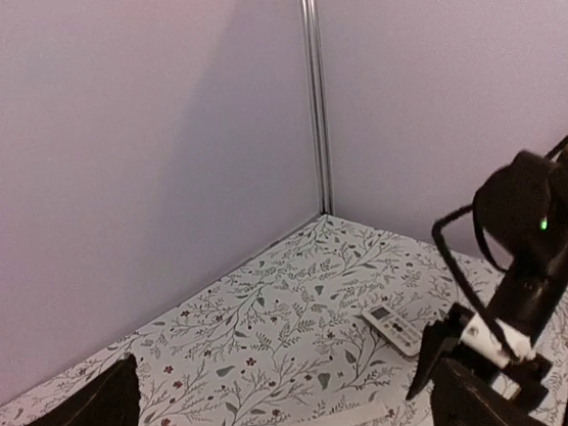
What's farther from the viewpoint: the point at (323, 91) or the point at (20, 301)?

point at (323, 91)

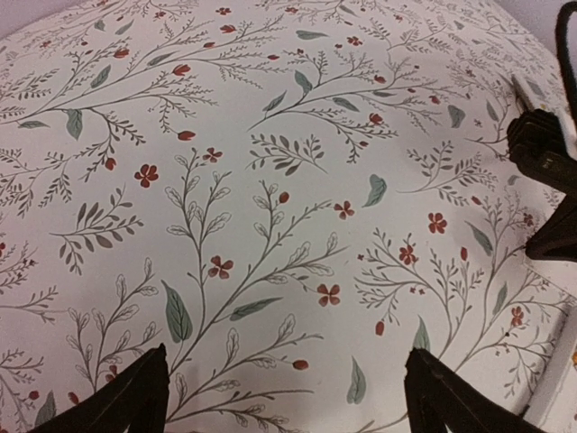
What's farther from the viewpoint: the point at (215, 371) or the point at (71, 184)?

point at (71, 184)

